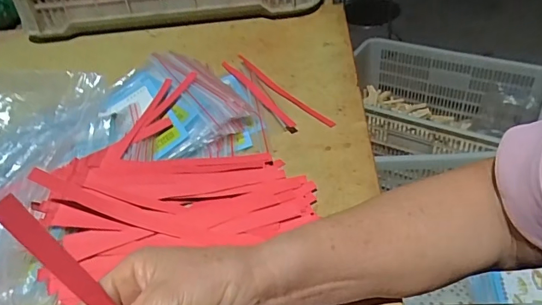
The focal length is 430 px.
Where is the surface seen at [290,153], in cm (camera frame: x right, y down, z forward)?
(2.2, 0.2, 47.9)

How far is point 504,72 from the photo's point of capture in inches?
52.89

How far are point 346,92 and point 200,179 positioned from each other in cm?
22.4

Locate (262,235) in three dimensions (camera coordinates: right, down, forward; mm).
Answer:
(-8, 75, 390)

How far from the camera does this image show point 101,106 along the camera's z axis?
535 millimetres

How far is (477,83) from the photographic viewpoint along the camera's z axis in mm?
1432

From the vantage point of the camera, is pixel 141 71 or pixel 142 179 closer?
pixel 142 179

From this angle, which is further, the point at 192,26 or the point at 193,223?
the point at 192,26

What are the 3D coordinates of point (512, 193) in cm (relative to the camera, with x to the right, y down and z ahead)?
(18.2, 3.1, 32.3)

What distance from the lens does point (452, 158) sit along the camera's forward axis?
3.491 ft

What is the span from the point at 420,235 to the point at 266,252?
121 millimetres

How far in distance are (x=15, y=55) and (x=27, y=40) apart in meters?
0.034

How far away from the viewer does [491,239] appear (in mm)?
332

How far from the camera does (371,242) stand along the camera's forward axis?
0.301 metres

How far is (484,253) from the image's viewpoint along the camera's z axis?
13.06 inches

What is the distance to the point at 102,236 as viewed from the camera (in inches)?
15.19

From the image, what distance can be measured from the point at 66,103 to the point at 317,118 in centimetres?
28.1

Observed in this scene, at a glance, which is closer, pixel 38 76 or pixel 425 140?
pixel 38 76

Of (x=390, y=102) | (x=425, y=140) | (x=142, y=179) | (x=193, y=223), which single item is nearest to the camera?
(x=193, y=223)

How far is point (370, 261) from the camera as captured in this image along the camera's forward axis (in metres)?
0.298

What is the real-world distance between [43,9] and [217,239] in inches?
21.00

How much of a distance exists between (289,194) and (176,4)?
16.46 inches

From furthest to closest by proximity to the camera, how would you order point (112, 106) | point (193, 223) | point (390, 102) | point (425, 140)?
point (390, 102)
point (425, 140)
point (112, 106)
point (193, 223)
